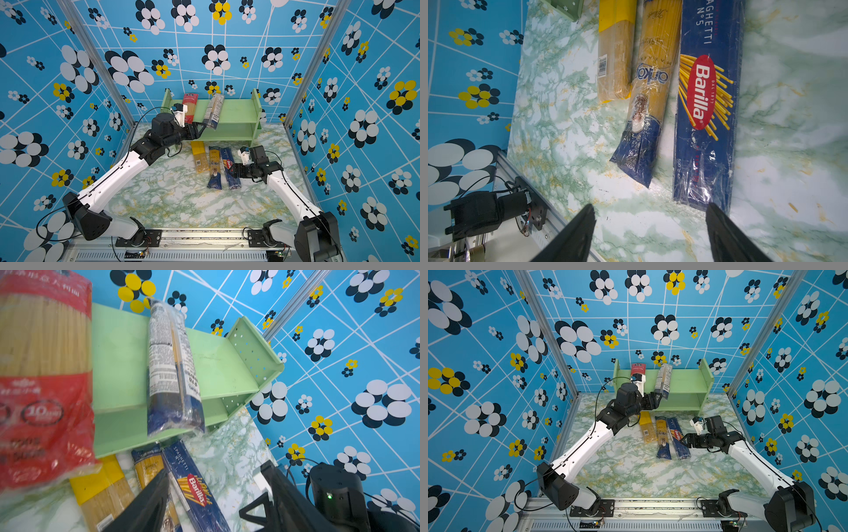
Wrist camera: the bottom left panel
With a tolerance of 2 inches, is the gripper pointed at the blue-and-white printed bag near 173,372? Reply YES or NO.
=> NO.
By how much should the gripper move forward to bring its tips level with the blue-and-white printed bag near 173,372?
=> Around 5.5 inches to go.
